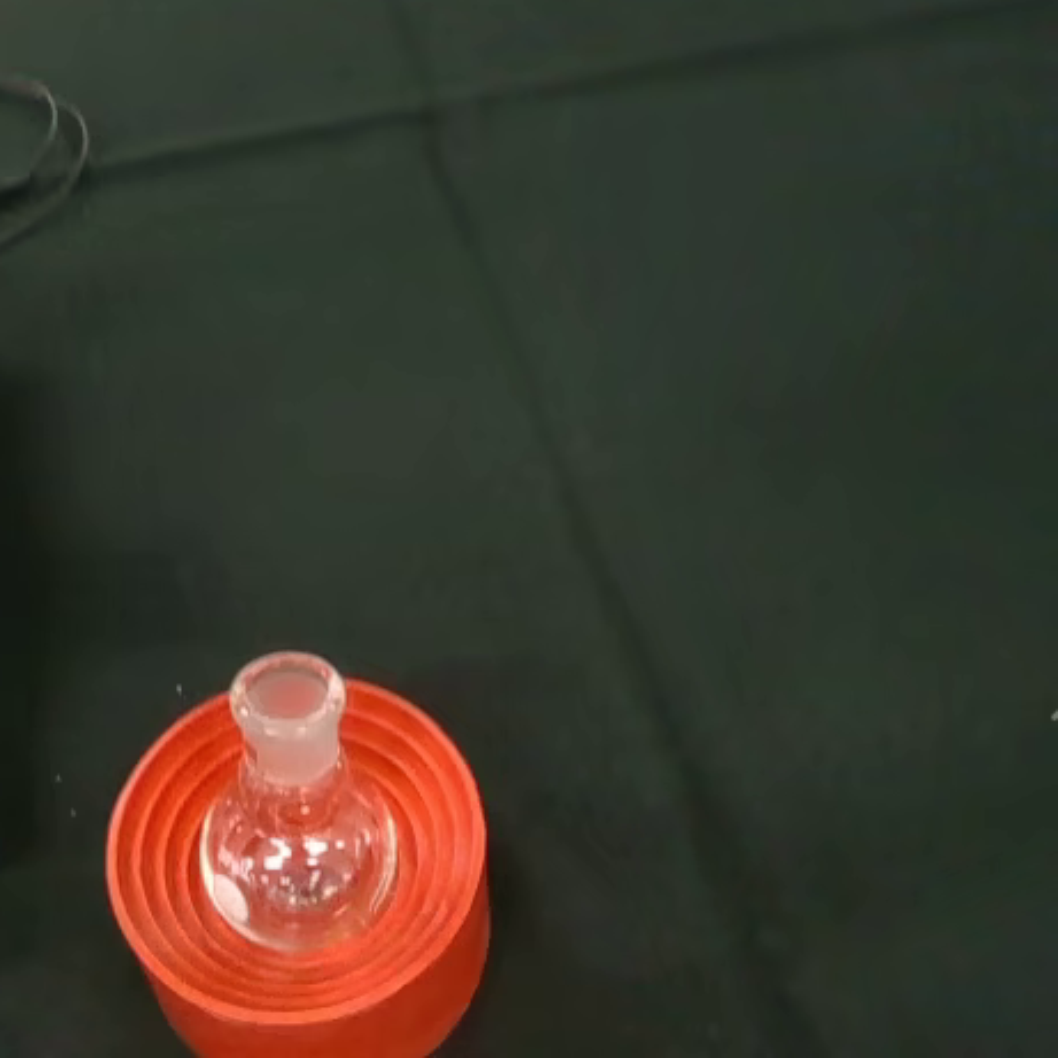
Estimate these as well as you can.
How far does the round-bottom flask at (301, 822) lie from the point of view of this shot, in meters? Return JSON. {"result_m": 0.339}
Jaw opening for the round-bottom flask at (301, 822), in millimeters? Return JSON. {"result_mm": 42}
